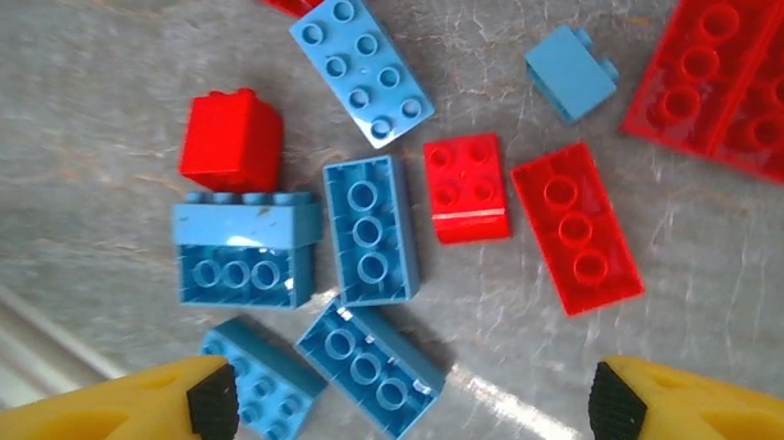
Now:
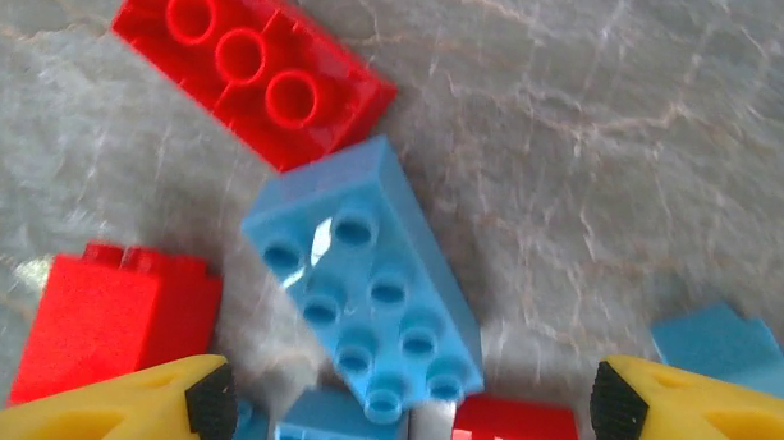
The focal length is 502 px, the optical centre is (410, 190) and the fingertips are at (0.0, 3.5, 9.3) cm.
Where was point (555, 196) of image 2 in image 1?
[458, 13]
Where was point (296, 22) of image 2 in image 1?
out of view
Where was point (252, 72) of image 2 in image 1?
out of view
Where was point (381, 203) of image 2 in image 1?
out of view
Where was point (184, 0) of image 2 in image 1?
out of view
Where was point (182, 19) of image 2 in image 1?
out of view
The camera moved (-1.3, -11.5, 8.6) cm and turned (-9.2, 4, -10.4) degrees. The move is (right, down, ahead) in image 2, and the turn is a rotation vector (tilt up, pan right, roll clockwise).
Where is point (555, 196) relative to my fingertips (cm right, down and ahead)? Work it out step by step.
In image 1: (458, 13)
Lens distortion: small
Without the rotation = (458, 13) rotated by (9.2, -4, 10.4) degrees = (466, -72)
Shift in y = -72 − 196 = -268 px
Pixels from centre = -72 − 190 = -262 px
Depth = (focal length × move down − pixels from centre × move ahead) ÷ shift = (502 × (-11.5) − (-262) × 8.6) ÷ (-268) = (-5773 − (-2253.2)) ÷ (-268) = -3519.8 ÷ (-268) = 13.1 cm
Right of the camera = (x − centre x) × depth ÷ focal length = (555 − 410) × 13.1 ÷ 502 = 3.8 cm
Down from the camera = (y − centre y) × depth ÷ focal length = (196 − 190) × 13.1 ÷ 502 = 0.2 cm
From the fingertips = (right, down, depth) − fingertips = (3.8, 0.2, 13.1) − (0.0, 3.5, 9.3) = (3.8, -3.3, 3.8) cm
Between the fingers? no
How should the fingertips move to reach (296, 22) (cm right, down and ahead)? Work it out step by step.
In image 1: out of view, so can't triangulate
Depth by eye ≈ 11.3 cm
Right of the camera = (x − centre x) × depth ÷ focal length = (296 − 410) × 11.3 ÷ 502 = -2.6 cm
Down from the camera = (y − centre y) × depth ÷ focal length = (22 − 190) × 11.3 ÷ 502 = -3.8 cm
From the fingertips = (right, down, depth) − fingertips = (-2.6, -3.8, 11.3) − (0.0, 3.5, 9.3) = (-2.6, -7.3, 2.0) cm
Between the fingers? no
